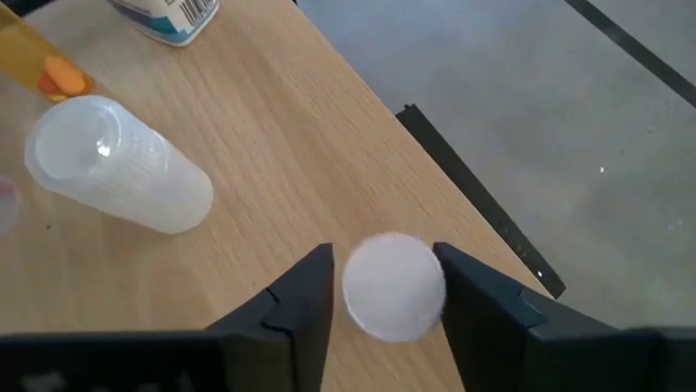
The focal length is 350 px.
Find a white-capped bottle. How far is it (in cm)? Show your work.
Position in the image: (394, 285)
Edges: (394, 232), (394, 341)
Span in pixels = 341 - 232 = 109 px
Real span ≈ 2.6 cm
Distance from the camera = focal length * real span / span in pixels = 350 * 2.6 / 109 = 8.3 cm
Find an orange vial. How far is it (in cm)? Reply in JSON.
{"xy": [45, 60], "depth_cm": 15.7}
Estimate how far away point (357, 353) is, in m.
0.14
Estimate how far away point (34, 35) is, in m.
0.15
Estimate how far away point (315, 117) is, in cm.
16.7
